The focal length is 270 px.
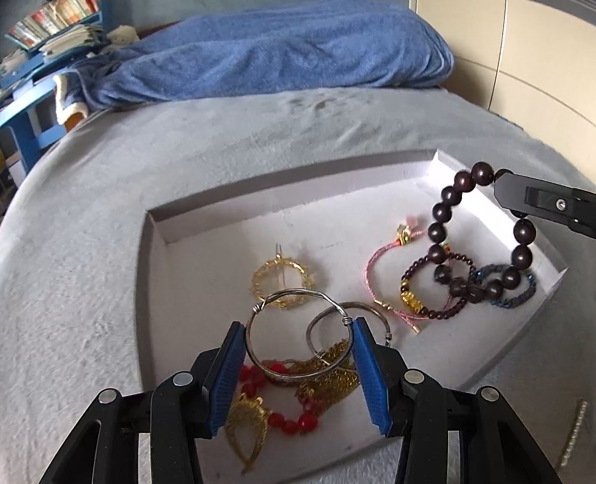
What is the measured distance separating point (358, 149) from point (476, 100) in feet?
4.662

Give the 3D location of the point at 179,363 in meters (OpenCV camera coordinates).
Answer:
(-0.066, 0.065, 0.126)

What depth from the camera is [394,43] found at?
2.192 ft

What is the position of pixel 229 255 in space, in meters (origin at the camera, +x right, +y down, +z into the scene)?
(-0.050, 0.009, 0.190)

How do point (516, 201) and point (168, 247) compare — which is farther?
point (168, 247)

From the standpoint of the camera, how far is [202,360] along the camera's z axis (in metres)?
0.087

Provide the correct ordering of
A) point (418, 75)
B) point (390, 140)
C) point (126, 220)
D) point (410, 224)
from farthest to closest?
point (418, 75), point (390, 140), point (126, 220), point (410, 224)

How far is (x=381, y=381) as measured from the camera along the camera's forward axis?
2.86 inches

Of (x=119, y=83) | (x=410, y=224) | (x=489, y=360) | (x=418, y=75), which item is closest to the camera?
(x=489, y=360)

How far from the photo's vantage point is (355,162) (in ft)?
0.750

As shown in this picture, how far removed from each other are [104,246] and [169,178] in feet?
0.393

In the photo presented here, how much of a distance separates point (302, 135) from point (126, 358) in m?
0.348

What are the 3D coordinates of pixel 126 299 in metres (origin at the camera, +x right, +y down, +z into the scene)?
(-0.125, 0.040, 0.162)

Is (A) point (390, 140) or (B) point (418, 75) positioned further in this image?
(B) point (418, 75)

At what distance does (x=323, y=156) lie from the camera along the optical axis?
1.055ft

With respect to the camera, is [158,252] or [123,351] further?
[158,252]

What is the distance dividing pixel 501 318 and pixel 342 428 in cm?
13.4

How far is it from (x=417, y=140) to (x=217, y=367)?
0.427m

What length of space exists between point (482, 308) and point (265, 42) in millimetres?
871

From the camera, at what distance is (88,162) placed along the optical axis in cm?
35.9

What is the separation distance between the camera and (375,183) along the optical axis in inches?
9.78

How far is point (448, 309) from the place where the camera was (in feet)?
0.484

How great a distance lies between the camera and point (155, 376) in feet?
0.329
